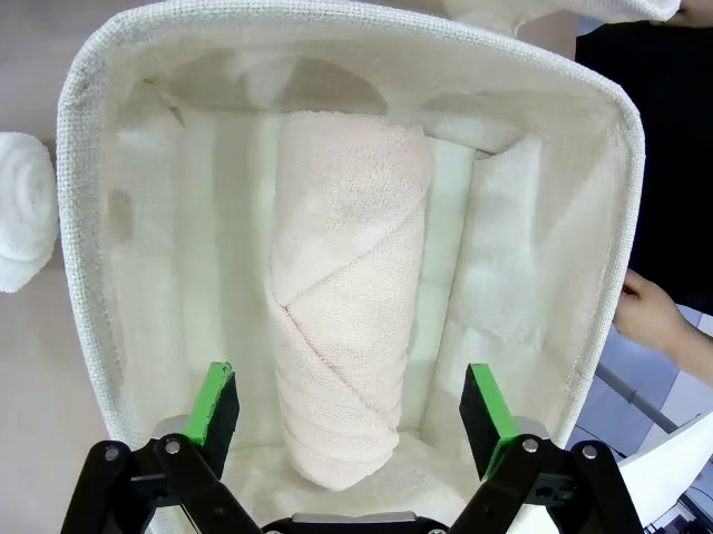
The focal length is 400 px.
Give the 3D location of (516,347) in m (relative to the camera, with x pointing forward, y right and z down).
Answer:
(0.233, 0.097, 0.044)

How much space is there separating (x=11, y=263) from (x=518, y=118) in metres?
0.261

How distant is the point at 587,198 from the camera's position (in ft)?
0.575

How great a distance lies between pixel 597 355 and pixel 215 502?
0.600 feet

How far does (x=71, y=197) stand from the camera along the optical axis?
9.2cm

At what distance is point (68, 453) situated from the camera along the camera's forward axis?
0.243 meters

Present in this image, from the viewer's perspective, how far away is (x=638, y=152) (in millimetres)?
141

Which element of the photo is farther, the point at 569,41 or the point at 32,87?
the point at 569,41

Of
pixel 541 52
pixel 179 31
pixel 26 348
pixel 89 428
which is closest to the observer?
pixel 179 31

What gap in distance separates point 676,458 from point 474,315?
2.907ft

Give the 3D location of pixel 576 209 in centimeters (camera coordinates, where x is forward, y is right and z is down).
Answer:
(18.4, 11.1, -3.3)

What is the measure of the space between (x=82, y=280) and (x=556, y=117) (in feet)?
0.696

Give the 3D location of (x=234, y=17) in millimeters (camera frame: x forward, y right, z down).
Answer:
(95, -35, -73)

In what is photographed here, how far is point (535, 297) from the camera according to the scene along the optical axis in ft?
0.717

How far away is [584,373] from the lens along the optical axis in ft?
0.602

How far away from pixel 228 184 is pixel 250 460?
0.194 m

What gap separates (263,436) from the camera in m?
0.282

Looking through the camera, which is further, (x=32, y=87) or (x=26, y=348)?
(x=26, y=348)

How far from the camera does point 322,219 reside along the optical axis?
0.176 metres

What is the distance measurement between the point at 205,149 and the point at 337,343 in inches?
4.93

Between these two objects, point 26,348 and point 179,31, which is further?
point 26,348

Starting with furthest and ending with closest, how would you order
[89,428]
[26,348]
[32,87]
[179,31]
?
[89,428], [26,348], [32,87], [179,31]

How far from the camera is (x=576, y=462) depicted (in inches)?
3.33
